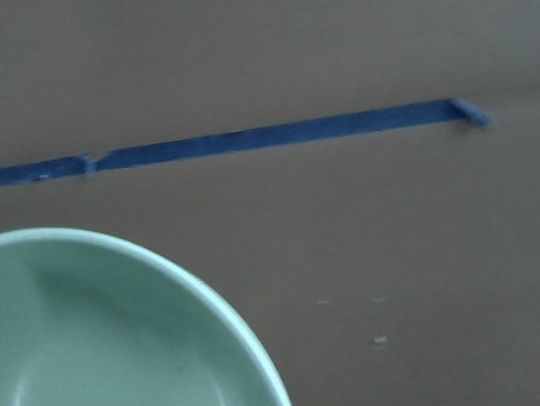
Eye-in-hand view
Prompt: How far does the green bowl at x=71, y=364 lie from the point of view of this shot? Report lengths in inches.
Response: I'd say 7.7 inches.

Prompt: How far away does pixel x=284, y=317 sit from the point where this was shot? Report lengths in inches.
Response: About 10.4 inches from the camera.

Prompt: What's the camera's distance to pixel x=470, y=241? Report lengths in inches.
Response: The depth is 9.7 inches.

Prompt: Can you tell me which is farther away, pixel x=187, y=388 or pixel x=318, y=263?
Response: The farther one is pixel x=318, y=263.

Prompt: How far apart, point to point, are pixel x=514, y=364 and the green bowl at x=71, y=364? Report lengths in inches.
Response: It comes to 7.2 inches.

Prompt: What's the distance from my viewpoint to pixel x=432, y=231? Report lengths in inches.
Response: I'd say 9.8 inches.

Prompt: Report the depth value at pixel x=489, y=400. Report lengths in inches.
Response: About 9.8 inches from the camera.

